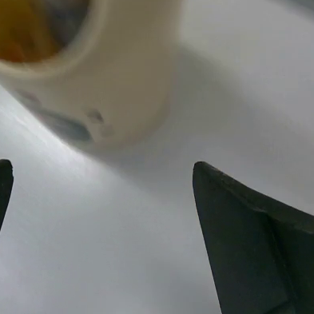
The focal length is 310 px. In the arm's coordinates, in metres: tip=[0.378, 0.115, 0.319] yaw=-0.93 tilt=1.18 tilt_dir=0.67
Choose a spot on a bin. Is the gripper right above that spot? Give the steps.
Bin: at (122, 58)
Spot straight below the gripper: (125, 205)
Error right in the image: about 0.009 m
Error up in the image: about 0.076 m
Image right, in the arm's axes = (cos(yaw), sin(yaw)) = (cos(-0.93), sin(-0.93)) = (0.598, -0.802)
Image up, in the arm's axes = (-sin(yaw), cos(yaw)) = (0.802, 0.598)
Move = error right * image right + error up * image up = 0.009 * (0.598, -0.802) + 0.076 * (0.802, 0.598) = (0.066, 0.038) m
New position = tip + move = (0.378, 0.115) + (0.066, 0.038) = (0.444, 0.153) m
Distance to move = sqrt(0.066^2 + 0.038^2) = 0.076 m
Lined up (within 0.02 m)? 0.076 >= 0.02, so no
